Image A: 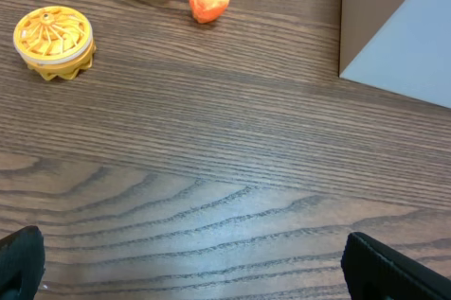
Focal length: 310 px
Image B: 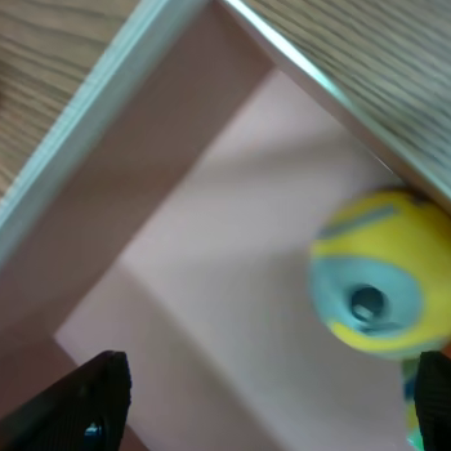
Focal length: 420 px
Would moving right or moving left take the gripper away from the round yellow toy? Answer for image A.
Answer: right
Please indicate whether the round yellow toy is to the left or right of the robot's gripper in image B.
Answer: right
